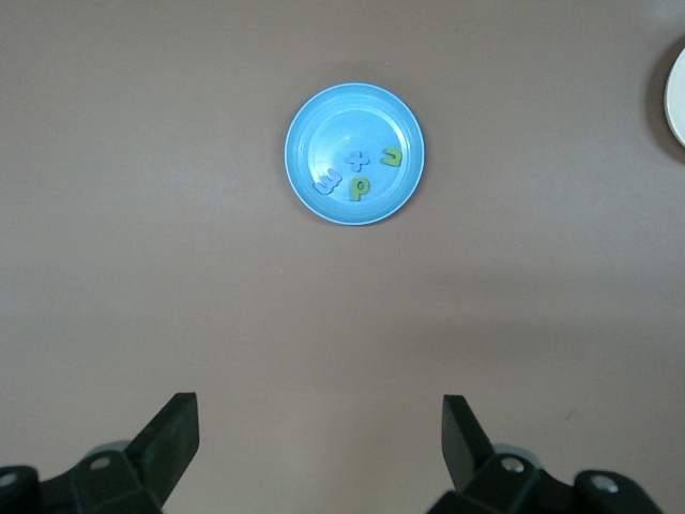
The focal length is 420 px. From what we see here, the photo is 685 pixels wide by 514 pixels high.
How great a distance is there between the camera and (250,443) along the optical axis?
2.169 feet

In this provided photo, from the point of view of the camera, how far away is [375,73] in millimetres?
603

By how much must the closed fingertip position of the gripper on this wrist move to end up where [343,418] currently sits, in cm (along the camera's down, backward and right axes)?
(18.4, -48.7, 0.6)

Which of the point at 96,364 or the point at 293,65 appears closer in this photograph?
the point at 293,65

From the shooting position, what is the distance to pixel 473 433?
4.75 inches

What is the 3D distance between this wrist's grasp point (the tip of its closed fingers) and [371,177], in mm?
486

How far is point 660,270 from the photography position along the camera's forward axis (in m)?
0.615

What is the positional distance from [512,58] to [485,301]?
356mm

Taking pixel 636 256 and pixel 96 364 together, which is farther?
pixel 96 364

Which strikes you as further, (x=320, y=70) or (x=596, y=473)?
(x=320, y=70)

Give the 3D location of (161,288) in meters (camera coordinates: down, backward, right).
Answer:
(0.042, -0.643, -0.287)

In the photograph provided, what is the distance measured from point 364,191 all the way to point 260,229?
0.547ft

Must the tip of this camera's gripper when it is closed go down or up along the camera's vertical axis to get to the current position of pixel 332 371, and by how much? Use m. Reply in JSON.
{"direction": "down", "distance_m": 0.108}

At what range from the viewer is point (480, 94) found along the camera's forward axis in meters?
0.600

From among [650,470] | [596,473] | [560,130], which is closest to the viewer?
[596,473]

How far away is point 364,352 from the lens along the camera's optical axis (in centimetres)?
64.1

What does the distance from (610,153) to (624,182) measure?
0.156 feet

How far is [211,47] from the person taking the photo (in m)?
0.607

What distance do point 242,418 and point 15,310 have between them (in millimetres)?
400

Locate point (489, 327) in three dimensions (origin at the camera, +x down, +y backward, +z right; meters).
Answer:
(0.100, -0.631, 0.219)

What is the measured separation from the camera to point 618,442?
25.19 inches

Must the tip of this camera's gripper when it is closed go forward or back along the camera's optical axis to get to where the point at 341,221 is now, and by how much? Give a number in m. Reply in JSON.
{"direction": "forward", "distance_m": 0.441}

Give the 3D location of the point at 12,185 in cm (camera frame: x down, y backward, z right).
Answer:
(-11.7, -63.5, -51.6)

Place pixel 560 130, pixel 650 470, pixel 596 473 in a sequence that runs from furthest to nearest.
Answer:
pixel 650 470 → pixel 560 130 → pixel 596 473

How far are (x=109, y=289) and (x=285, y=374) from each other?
30.5 cm

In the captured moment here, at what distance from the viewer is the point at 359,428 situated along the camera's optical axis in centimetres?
65.2

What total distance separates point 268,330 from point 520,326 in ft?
1.269
